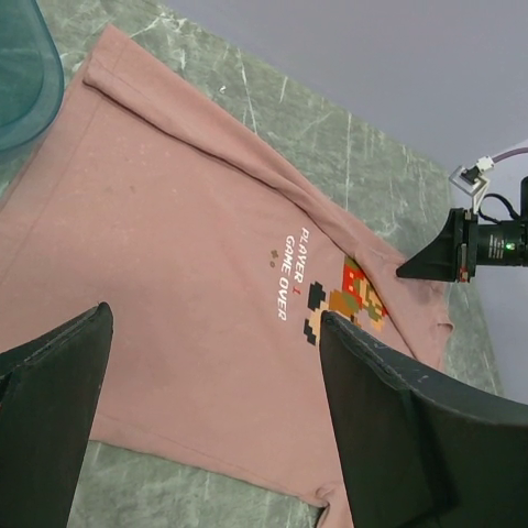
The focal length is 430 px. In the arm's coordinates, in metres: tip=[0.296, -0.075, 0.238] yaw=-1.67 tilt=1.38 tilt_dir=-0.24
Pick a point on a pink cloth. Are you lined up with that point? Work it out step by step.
Pink cloth: at (151, 208)
Going straight down, the gripper lands at: (38, 396)
Error right in the picture ≈ 0.067 m
Error up in the picture ≈ 0.186 m
Picture right, in the arm's axes = (cos(yaw), sin(yaw)) = (cos(-1.67), sin(-1.67)) = (-0.099, -0.995)
Picture up, in the arm's axes = (-sin(yaw), cos(yaw)) = (0.995, -0.099)
Move = error right * picture right + error up * picture up = 0.067 * (-0.099, -0.995) + 0.186 * (0.995, -0.099) = (0.178, -0.085) m
Goal = tip + move = (0.296, -0.075) + (0.178, -0.085) = (0.474, -0.160) m
Distance to move = sqrt(0.178^2 + (-0.085)^2) = 0.197 m
Lined up (within 0.02 m)? 0.197 >= 0.02, so no
